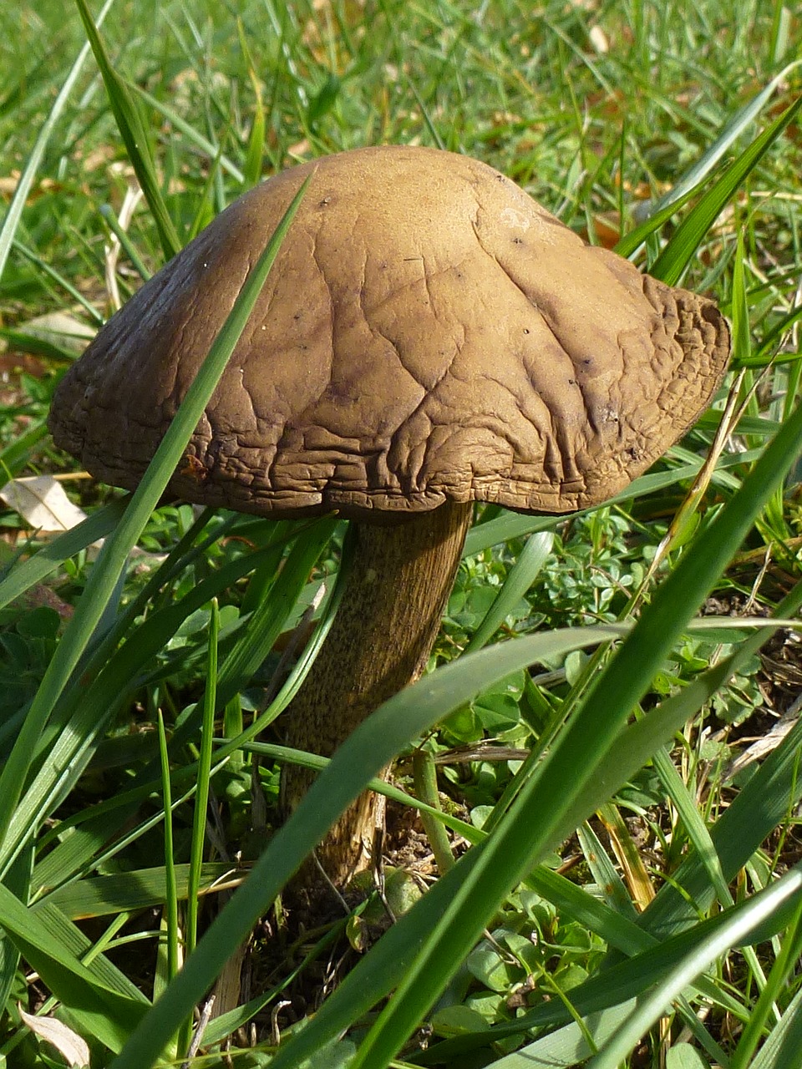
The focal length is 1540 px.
Relative to the camera, is the mushroom nearer than the mushroom stem? Write 1 for yes and 0 for no.
1
I want to know how far pixel (x=437, y=451) is from the camera. Use a full sentence.
Measured from the camera, pixel (x=437, y=451) is 195 mm away.
Of pixel (x=512, y=453) and pixel (x=749, y=595), which has the smaller depth? Use a full sentence.
Measured from the camera, the closer of pixel (x=512, y=453) and pixel (x=749, y=595) is pixel (x=512, y=453).
If I'm looking through this camera, how far away is pixel (x=483, y=269)? Use a full sentence.
The scene depth at pixel (x=483, y=269) is 206 mm.
Straight-line distance, the mushroom stem near (x=371, y=660) to the mushroom near (x=393, y=392)? Use a full sentence.
The mushroom stem near (x=371, y=660) and the mushroom near (x=393, y=392) sit about 54 mm from each other.
